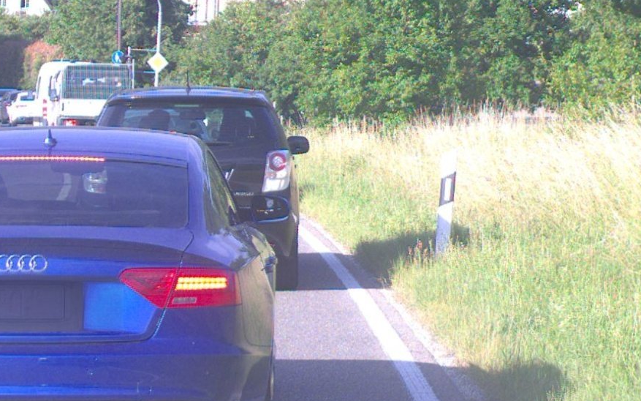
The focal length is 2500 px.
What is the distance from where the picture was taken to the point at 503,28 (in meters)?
74.6

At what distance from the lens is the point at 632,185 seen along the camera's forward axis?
2365cm

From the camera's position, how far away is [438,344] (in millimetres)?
15770

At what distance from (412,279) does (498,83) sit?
43923 millimetres

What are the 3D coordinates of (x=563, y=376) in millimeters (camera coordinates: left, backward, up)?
(-1248, -12903, -896)

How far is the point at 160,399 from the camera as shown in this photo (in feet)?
29.1

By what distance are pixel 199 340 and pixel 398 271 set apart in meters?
12.8

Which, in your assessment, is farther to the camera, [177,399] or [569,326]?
[569,326]

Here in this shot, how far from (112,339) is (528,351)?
17.2 ft

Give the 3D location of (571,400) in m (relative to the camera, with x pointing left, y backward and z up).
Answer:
(-1.19, -11.84, -0.94)

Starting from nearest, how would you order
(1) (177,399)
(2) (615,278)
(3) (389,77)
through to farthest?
1. (1) (177,399)
2. (2) (615,278)
3. (3) (389,77)

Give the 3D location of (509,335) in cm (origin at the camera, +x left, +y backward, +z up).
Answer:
(-108, -1436, -77)

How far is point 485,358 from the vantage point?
570 inches

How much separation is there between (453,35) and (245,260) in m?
53.1

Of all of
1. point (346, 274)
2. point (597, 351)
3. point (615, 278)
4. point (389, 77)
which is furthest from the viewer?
point (389, 77)

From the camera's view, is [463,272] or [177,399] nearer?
[177,399]

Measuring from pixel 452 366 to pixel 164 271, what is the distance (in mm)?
5733

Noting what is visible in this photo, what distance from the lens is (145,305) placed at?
29.3ft

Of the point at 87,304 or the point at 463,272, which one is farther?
the point at 463,272

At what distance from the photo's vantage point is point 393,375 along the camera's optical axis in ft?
45.6

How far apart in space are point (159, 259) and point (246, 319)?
392 millimetres

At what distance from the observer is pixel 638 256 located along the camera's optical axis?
18.6 metres

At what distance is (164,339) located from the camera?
29.3 ft
